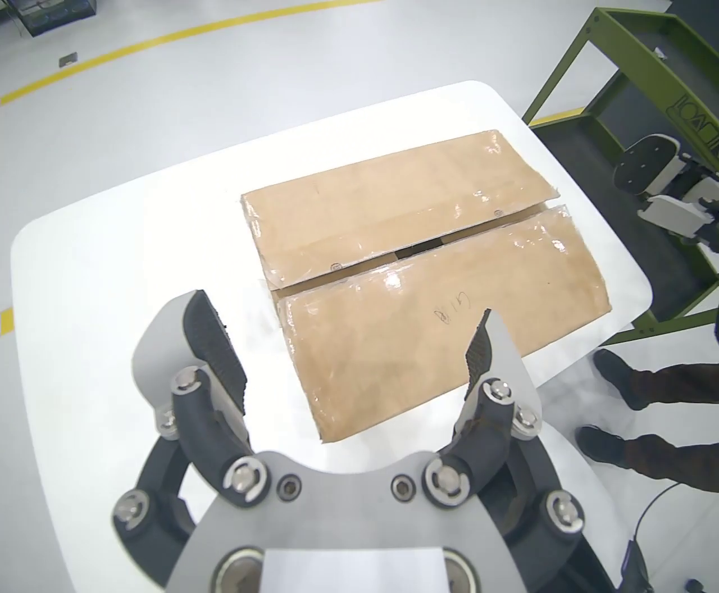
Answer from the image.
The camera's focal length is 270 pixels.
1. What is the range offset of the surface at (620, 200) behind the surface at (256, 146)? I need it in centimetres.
28.3 cm.
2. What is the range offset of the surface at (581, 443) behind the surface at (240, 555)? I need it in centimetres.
88.1 cm.
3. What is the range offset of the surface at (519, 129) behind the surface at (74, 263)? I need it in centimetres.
15.6 cm.
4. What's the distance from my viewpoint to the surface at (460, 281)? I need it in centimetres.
24.6 cm.
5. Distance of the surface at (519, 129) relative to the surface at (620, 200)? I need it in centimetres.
51.9 cm.
